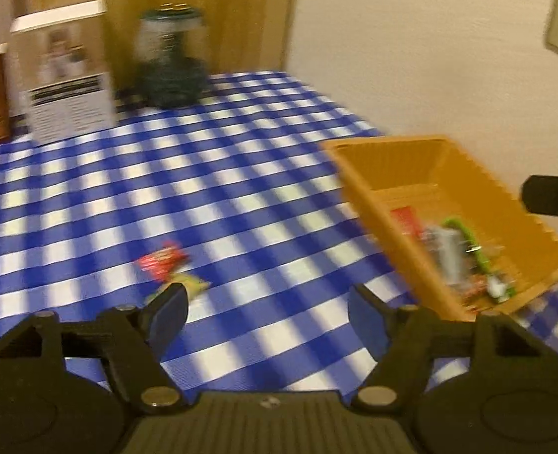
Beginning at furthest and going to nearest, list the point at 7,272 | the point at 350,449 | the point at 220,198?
the point at 220,198
the point at 7,272
the point at 350,449

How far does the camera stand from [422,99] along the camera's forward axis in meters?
0.512

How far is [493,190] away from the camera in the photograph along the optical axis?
41.3cm

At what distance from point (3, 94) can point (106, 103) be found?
173 millimetres

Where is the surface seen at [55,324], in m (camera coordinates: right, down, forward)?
(-0.058, 0.026, 0.082)

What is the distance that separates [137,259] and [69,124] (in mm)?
282

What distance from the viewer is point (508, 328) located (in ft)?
0.268

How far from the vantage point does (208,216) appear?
398 mm

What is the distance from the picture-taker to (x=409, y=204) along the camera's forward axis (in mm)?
456

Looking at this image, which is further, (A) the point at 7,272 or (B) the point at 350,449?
(A) the point at 7,272

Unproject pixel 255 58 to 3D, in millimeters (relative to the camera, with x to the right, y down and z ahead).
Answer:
(-48, -356, 728)

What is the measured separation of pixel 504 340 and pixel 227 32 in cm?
72.5

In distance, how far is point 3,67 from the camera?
0.396 metres

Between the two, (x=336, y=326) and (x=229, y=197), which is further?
(x=229, y=197)

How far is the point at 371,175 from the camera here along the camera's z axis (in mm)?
456

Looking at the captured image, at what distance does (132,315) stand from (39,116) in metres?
0.487

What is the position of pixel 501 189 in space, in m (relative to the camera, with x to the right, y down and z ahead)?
(0.279, -0.042, 0.402)

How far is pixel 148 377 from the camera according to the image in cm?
6.7

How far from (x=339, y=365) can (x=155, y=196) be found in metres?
0.274

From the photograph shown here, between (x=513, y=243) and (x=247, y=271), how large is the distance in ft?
1.044

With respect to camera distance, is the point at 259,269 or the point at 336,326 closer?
the point at 336,326

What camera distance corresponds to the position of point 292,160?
0.503 m

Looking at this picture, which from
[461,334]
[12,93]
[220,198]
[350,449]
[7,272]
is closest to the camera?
[350,449]
